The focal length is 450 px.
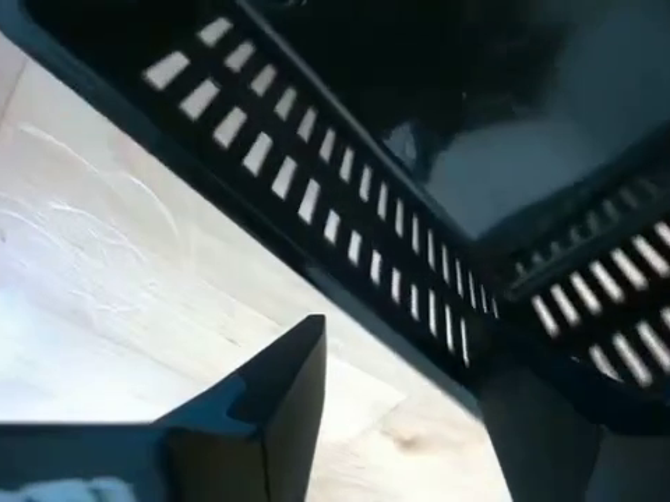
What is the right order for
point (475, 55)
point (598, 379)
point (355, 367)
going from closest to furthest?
point (598, 379), point (475, 55), point (355, 367)

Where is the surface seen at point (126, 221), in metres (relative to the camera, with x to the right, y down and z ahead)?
(-0.064, -0.009, 0.141)

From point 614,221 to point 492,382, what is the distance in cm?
8.0

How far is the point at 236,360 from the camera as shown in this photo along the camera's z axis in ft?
0.58

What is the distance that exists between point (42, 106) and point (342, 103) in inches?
3.09

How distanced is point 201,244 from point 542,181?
10.8 centimetres

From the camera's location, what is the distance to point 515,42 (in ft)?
0.36

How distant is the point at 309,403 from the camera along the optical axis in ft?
0.27

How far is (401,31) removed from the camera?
0.11 metres

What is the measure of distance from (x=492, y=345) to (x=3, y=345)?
178mm

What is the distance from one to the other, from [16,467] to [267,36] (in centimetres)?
10.2

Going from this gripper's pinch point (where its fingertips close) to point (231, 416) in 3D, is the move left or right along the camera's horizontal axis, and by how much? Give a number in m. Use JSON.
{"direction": "left", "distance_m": 0.028}

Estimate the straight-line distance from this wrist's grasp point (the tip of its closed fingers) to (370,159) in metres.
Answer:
0.05

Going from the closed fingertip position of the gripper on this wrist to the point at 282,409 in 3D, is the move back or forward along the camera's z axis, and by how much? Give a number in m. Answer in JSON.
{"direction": "back", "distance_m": 0.043}

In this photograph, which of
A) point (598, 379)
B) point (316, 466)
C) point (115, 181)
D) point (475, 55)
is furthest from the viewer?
point (316, 466)

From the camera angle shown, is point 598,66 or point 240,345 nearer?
point 598,66

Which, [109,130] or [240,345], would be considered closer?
[109,130]

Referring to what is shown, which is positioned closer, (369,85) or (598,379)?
(598,379)

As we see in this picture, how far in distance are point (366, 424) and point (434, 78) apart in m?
0.15

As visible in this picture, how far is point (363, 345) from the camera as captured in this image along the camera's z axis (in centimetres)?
17.1

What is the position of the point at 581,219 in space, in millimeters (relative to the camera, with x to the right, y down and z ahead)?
(78, -10, 139)

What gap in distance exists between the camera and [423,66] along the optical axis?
0.12 meters

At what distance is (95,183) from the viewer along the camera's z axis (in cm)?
13.3

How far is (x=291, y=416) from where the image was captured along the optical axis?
7.1 centimetres

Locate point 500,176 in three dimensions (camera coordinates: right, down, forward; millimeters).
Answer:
(49, -22, 133)

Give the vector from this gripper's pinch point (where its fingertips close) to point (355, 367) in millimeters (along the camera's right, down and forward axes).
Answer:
(-6, 28, 73)

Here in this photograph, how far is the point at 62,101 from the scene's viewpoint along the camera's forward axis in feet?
0.39
